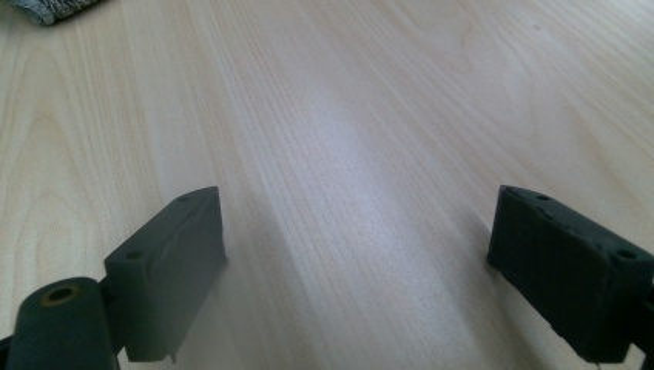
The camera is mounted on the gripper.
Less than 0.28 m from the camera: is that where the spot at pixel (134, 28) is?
yes
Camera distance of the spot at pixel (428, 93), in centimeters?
13.3 cm
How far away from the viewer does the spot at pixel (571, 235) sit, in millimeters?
64 mm
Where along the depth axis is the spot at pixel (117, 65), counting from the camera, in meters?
0.144 m
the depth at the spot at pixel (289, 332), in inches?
3.6 in
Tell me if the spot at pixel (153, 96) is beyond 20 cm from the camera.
no
